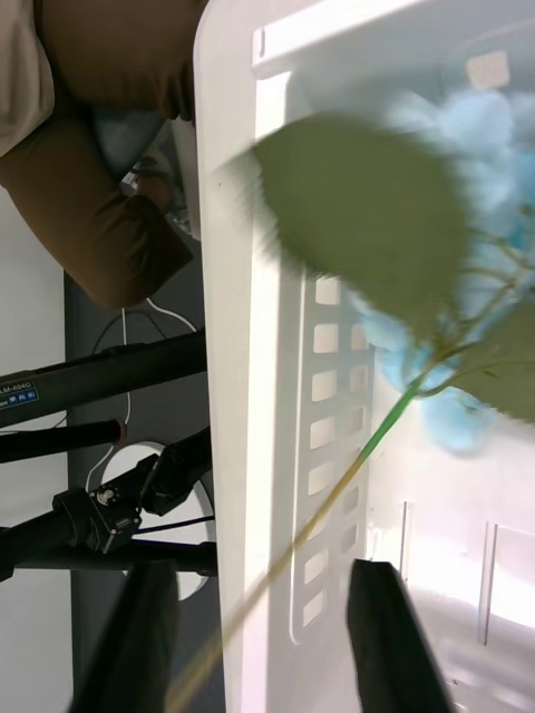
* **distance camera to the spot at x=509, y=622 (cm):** 25
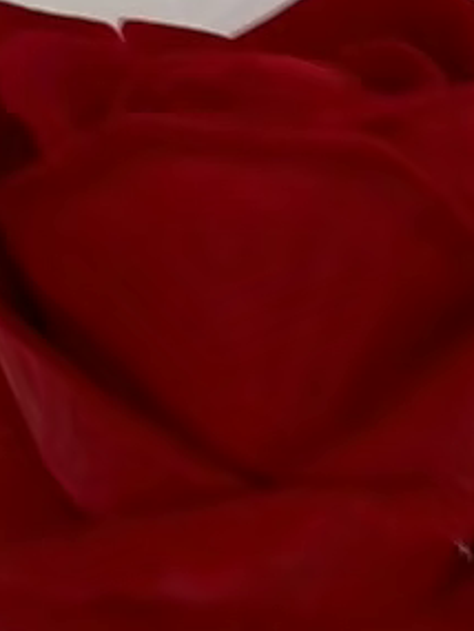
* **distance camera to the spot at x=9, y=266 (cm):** 9
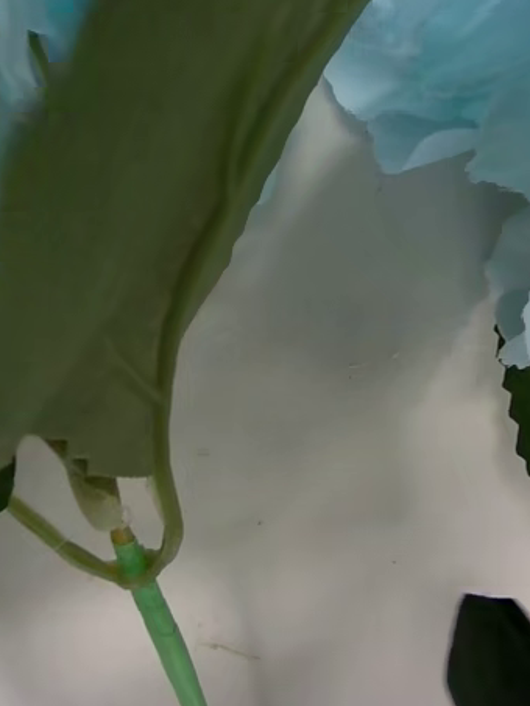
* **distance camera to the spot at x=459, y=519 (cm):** 14
